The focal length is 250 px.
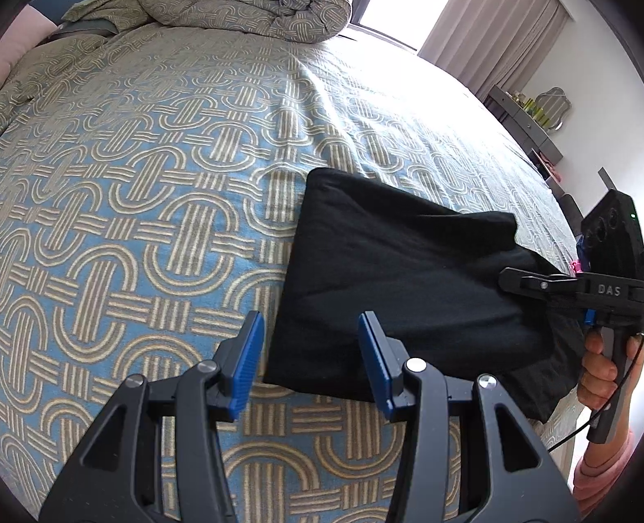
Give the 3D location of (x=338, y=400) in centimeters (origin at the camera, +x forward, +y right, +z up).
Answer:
(14.7, 1.2, -9.1)

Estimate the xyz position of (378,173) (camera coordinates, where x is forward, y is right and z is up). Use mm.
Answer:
(269, 64, 99)

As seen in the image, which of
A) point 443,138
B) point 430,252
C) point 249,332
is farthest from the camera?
point 443,138

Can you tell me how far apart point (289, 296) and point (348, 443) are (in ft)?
0.350

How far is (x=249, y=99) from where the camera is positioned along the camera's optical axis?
0.274 metres

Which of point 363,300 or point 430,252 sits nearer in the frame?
point 363,300

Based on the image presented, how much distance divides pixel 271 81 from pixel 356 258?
13.16 inches

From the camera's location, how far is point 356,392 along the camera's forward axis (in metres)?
0.136

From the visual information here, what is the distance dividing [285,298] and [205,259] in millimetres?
66

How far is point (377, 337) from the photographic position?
0.096 m

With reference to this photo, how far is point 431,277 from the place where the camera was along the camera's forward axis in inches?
7.18

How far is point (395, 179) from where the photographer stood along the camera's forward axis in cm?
27.6

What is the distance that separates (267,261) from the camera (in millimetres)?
178

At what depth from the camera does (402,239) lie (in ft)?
0.640

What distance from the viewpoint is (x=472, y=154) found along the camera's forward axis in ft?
1.405

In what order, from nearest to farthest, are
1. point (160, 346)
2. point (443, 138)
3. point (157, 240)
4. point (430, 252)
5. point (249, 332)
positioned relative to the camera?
point (249, 332), point (160, 346), point (157, 240), point (430, 252), point (443, 138)

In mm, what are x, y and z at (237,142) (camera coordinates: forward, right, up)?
(227, -86, 122)

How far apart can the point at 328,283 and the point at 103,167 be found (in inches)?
9.41

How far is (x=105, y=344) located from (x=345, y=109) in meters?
0.401

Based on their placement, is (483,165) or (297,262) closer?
(297,262)

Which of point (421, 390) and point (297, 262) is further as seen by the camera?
point (297, 262)

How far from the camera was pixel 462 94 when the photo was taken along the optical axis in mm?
866

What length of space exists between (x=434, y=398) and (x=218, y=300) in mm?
138
